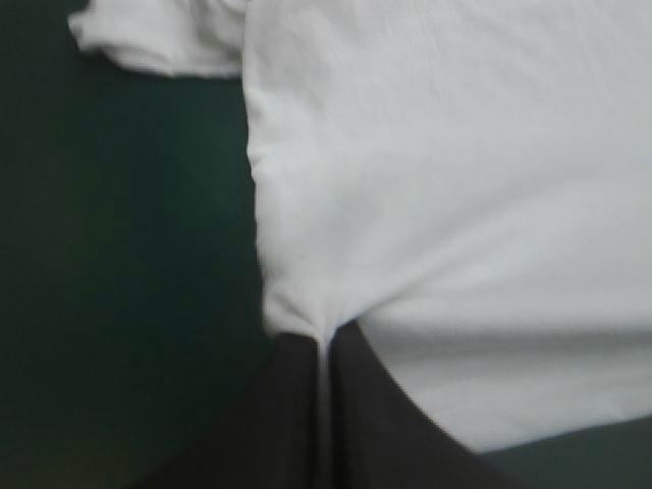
<question>For the point at [120, 415] and the point at [247, 111], which is farther from the camera?
[A] the point at [247, 111] [B] the point at [120, 415]</question>
<answer>[A] the point at [247, 111]</answer>
<question>Guess how far the point at [51, 471] is from the lens.
[A] 21.3 cm [B] 12.2 cm</question>
<answer>[A] 21.3 cm</answer>
<question>Find the real distance, not the image one, between the point at [20, 138] and the point at [120, 415].
[A] 7.8 cm [B] 15.6 cm [C] 1.9 cm [D] 3.9 cm</question>
<answer>[B] 15.6 cm</answer>
<question>Depth estimate for the point at [34, 245], please.
[A] 43.9 cm [B] 24.9 cm</question>
<answer>[B] 24.9 cm</answer>
<question>What is the true 3D distance from the point at [405, 453] to the point at [39, 219]?
[A] 11.1 cm [B] 24.4 cm [C] 53.3 cm</question>
<answer>[B] 24.4 cm</answer>
<question>does the point at [39, 219] sit closer to the lens than the point at [405, 453] does
[A] Yes [B] No</question>
<answer>[B] No</answer>
<question>please estimate depth for the point at [20, 138]
[A] 27.1 cm [B] 15.9 cm [C] 9.3 cm [D] 46.3 cm</question>
<answer>[A] 27.1 cm</answer>
